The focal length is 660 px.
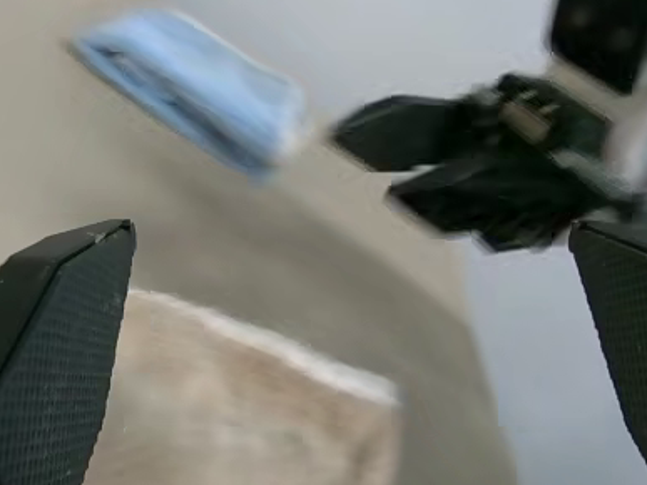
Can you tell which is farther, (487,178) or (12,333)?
(487,178)

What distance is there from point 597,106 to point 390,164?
83mm

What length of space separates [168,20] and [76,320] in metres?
0.473

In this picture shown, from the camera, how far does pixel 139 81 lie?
471 millimetres

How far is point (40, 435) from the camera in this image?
0.068 metres

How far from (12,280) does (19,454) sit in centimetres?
1.9

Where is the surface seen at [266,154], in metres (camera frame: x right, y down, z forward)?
(-0.043, -0.066, 0.491)

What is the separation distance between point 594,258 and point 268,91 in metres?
0.420

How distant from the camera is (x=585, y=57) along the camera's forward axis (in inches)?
9.91

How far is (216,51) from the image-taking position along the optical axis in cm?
50.4

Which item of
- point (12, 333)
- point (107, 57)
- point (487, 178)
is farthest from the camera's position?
point (107, 57)

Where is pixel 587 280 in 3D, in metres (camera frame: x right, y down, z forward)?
(0.040, 0.006, 0.102)

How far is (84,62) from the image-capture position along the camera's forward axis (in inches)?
18.06

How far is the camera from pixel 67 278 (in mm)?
75

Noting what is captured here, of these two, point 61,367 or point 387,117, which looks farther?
point 387,117

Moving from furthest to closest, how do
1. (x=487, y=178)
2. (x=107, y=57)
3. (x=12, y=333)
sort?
(x=107, y=57)
(x=487, y=178)
(x=12, y=333)

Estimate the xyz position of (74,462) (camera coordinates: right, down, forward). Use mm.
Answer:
(-29, 26, 77)

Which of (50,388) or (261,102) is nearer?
(50,388)

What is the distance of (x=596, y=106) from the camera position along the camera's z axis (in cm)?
25.7

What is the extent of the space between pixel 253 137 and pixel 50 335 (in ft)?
1.367

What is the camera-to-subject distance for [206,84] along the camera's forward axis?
466mm

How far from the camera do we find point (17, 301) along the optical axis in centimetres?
6.9
